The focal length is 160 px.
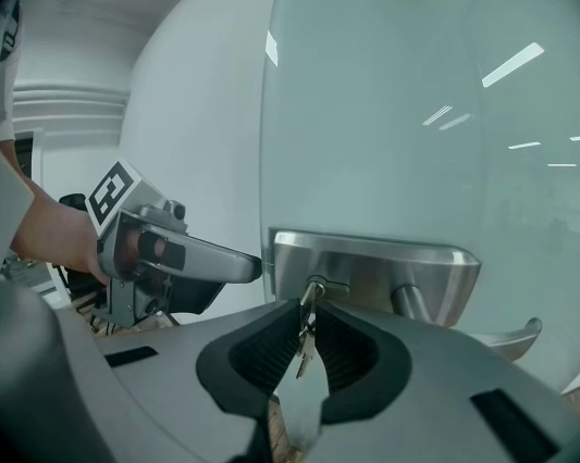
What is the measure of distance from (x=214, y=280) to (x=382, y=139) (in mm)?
179

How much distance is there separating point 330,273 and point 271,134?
0.420 feet

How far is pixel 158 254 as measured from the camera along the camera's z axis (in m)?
0.12

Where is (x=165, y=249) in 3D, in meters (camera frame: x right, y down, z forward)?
(-0.107, 0.017, 0.125)

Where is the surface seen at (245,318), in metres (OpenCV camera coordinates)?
(-0.023, 0.045, 0.079)

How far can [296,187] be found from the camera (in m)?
0.13

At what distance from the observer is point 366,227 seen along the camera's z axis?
120 mm

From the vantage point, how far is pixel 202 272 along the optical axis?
0.437 feet

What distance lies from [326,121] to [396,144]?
0.06 m

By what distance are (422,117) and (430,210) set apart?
0.07 m

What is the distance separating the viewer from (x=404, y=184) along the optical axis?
0.10m

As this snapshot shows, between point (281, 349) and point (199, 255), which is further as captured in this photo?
point (199, 255)

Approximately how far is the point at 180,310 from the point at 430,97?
1.030 feet

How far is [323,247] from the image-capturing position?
12.9cm

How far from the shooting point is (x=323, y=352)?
0.09m

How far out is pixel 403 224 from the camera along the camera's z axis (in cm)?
10.9

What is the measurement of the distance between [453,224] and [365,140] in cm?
9.7

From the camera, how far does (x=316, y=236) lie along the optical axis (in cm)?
12.8

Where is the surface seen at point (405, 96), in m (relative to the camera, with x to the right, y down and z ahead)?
(0.085, -0.100, 0.082)
